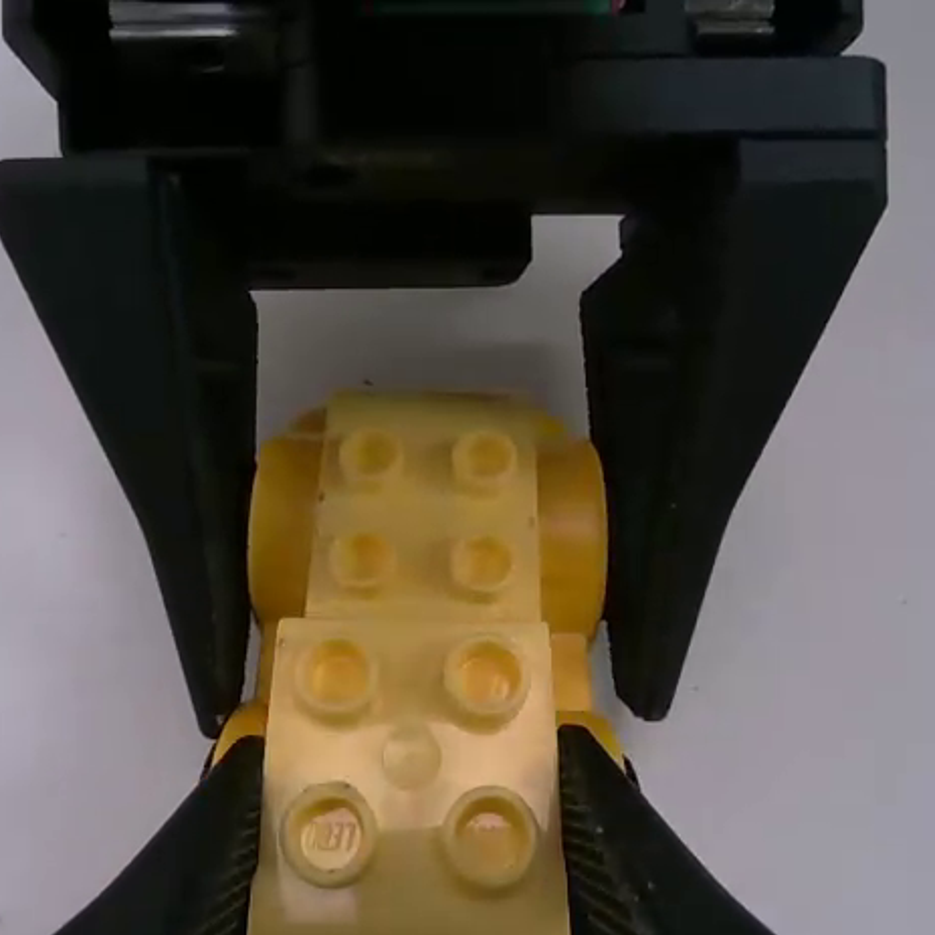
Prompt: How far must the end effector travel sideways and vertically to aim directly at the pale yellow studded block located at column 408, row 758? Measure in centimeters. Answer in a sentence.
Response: The alignment correction needed for the pale yellow studded block located at column 408, row 758 in the gripper's own frame is 0.0 cm left and 1.1 cm up.

